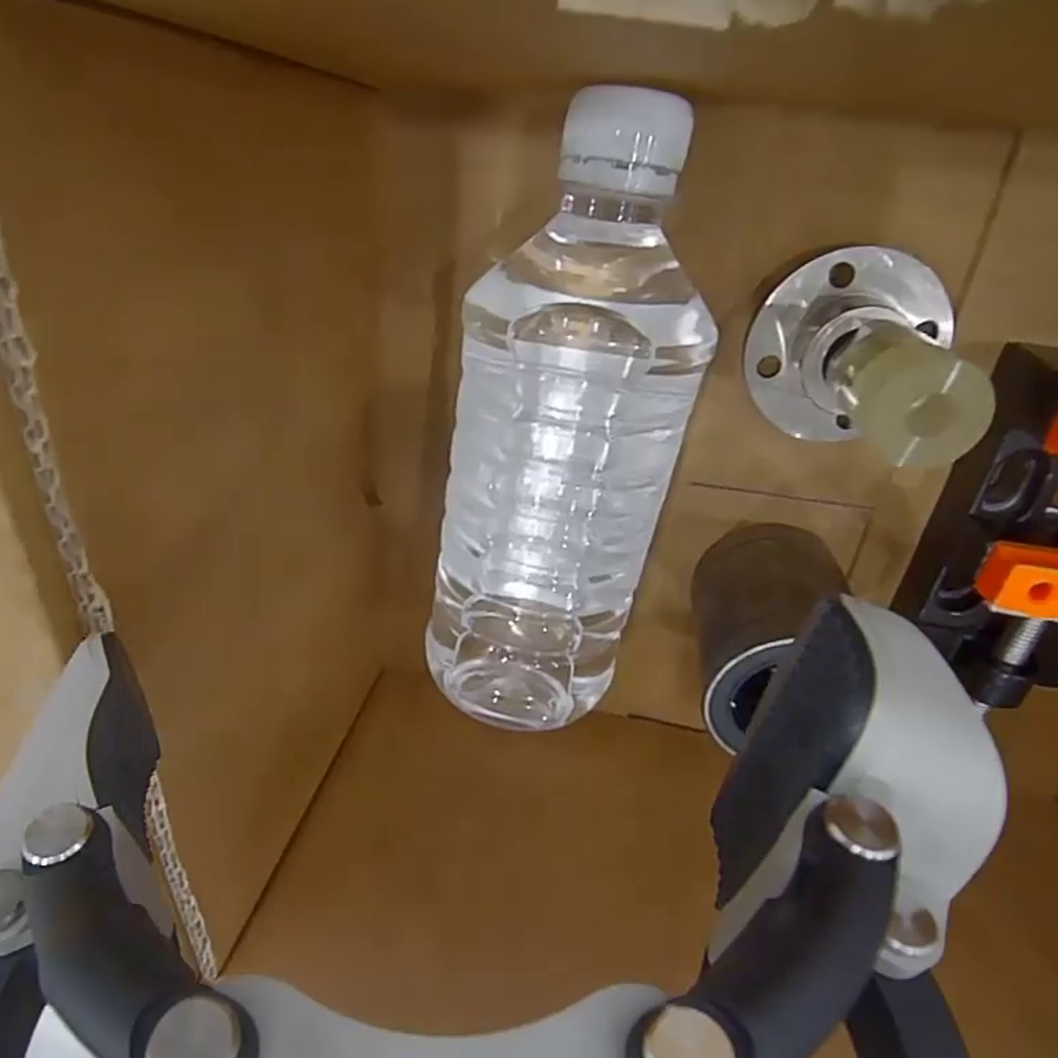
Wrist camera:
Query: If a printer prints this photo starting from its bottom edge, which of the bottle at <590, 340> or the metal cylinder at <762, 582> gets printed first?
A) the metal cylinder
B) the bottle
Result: A
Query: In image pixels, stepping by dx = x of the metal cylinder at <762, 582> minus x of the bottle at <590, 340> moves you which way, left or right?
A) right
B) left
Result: A
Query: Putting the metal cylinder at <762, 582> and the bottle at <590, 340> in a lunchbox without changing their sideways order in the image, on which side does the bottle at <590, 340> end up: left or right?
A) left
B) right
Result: A
